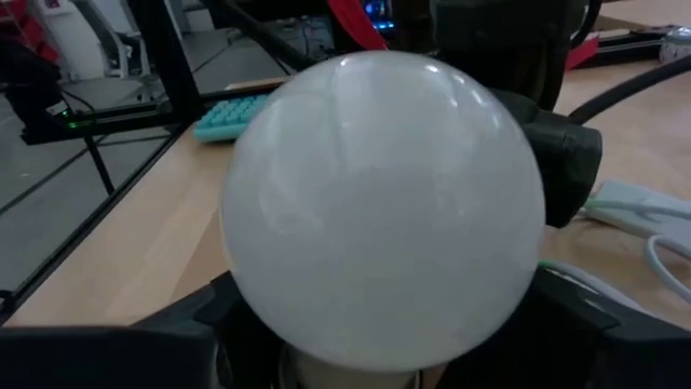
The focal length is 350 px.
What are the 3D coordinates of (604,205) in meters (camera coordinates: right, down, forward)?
(0.175, 0.007, 0.238)

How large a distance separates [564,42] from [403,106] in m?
0.133

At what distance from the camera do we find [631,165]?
29.0cm

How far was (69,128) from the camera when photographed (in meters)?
0.533

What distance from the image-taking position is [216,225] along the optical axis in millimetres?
299

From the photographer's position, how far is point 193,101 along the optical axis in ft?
1.669

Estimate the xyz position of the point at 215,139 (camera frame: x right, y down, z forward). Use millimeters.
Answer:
(-163, -69, 430)

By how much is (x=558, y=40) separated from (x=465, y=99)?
11.9 centimetres

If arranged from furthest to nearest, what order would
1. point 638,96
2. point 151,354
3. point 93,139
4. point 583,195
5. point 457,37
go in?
point 93,139 → point 638,96 → point 457,37 → point 583,195 → point 151,354

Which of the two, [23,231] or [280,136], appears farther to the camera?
[23,231]

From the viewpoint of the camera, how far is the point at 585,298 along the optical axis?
0.068m

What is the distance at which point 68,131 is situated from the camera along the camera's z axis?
533mm

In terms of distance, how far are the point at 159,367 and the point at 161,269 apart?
9.76 inches

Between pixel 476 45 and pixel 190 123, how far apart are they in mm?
469

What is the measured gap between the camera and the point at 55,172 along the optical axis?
7.411ft

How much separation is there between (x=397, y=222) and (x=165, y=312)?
4.5 centimetres

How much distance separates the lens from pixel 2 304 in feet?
0.832

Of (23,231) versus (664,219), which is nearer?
(664,219)

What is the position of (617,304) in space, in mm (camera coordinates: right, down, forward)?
(51, 21, 66)

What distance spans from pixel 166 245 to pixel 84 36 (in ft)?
12.471

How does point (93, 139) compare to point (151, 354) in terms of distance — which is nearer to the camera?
point (151, 354)

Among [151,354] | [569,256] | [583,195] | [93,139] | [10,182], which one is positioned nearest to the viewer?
[151,354]

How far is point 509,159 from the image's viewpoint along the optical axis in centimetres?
6.1
